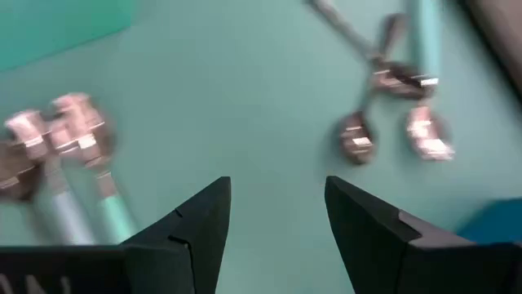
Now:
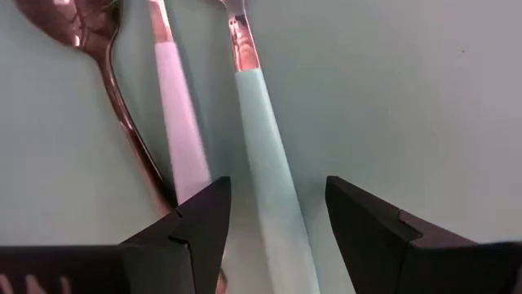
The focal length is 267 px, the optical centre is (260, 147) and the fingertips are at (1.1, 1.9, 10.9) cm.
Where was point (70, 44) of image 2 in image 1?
[8, 196]
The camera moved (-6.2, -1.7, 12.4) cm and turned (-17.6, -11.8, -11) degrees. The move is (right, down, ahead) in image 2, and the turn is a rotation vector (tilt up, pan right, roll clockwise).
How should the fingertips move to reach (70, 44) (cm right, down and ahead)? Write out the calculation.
Match in image 1: (8, 196)
Lens distortion: small, but there's too little parallax to triangulate reliably
Depth by eye: about 10.1 cm
Right of the camera = (x - centre x) * depth / focal length = (70 - 260) * 10.1 / 267 = -7.2 cm
Down from the camera = (y - centre y) * depth / focal length = (44 - 147) * 10.1 / 267 = -3.9 cm
From the fingertips = (right, down, depth) - fingertips = (-7.2, -3.9, 10.1) - (1.1, 1.9, 10.9) = (-8.3, -5.8, -0.8) cm
Between the fingers? no
